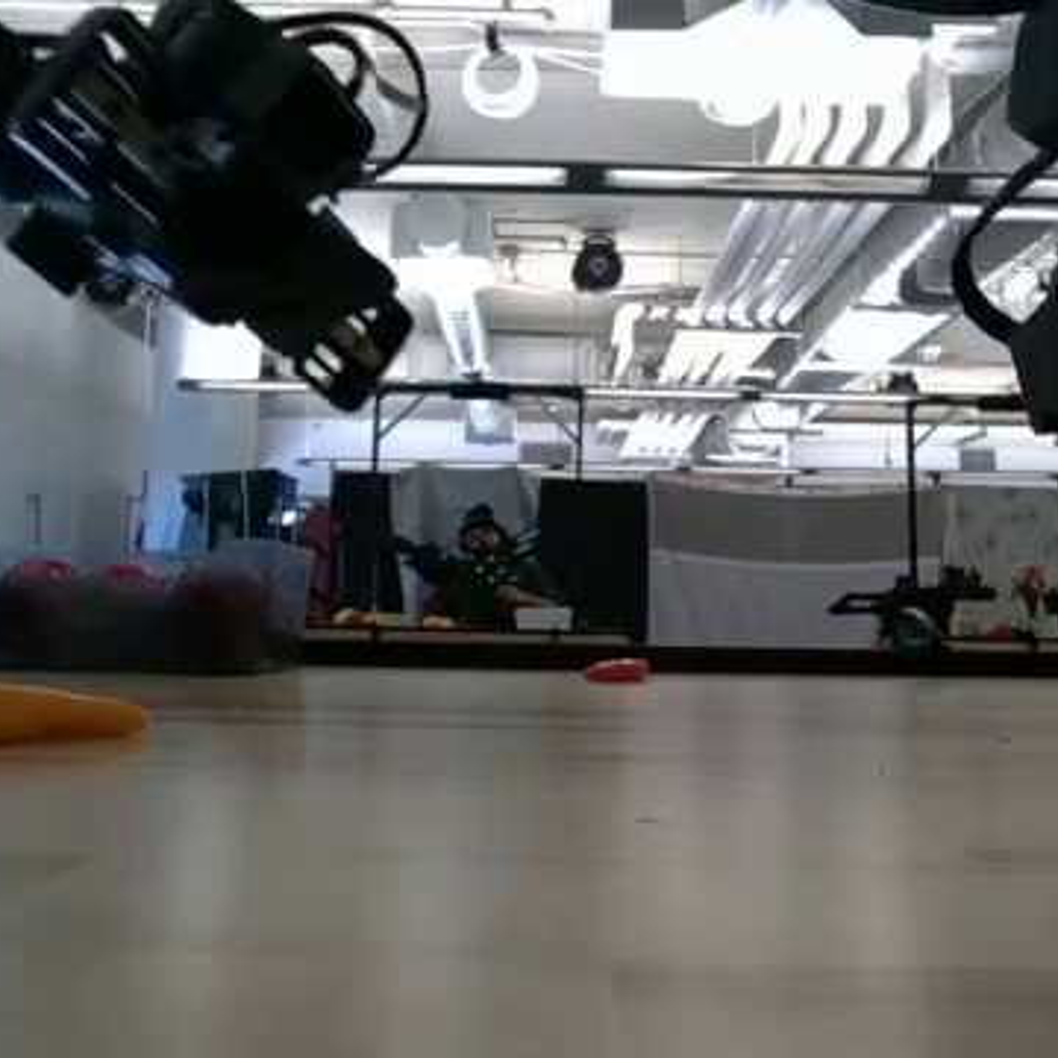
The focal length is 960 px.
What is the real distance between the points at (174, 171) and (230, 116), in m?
0.045
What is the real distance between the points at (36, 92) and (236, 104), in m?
0.089
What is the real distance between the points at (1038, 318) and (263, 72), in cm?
29.5
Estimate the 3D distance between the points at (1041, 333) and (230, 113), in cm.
30.2
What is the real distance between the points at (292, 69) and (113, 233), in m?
0.099
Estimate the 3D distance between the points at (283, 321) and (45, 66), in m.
0.109
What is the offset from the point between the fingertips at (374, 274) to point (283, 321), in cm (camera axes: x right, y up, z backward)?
-4.1, -0.8, -3.6
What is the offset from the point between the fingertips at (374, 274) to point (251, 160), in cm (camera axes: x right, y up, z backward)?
-4.8, 4.7, -1.9
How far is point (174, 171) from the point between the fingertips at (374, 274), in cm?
8.7
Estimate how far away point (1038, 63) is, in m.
0.270
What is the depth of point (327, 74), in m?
0.382
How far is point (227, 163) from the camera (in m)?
0.343
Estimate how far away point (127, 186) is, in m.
0.340
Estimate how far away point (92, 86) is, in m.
0.316
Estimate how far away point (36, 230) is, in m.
0.431
